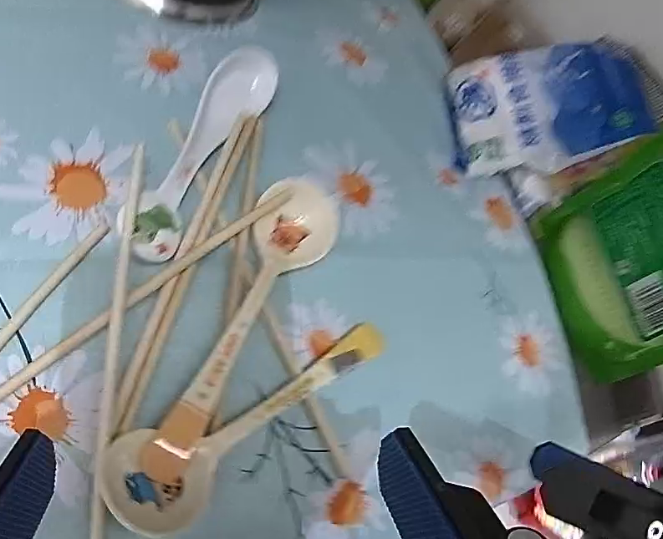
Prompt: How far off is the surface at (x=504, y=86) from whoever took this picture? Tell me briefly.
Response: Relative to the camera, the surface at (x=504, y=86) sits at a depth of 379 mm.

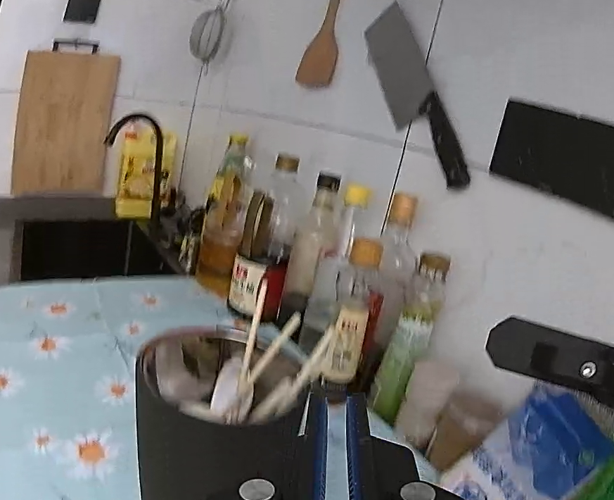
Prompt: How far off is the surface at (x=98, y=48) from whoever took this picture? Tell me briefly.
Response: Relative to the camera, the surface at (x=98, y=48) sits at a depth of 944 mm.

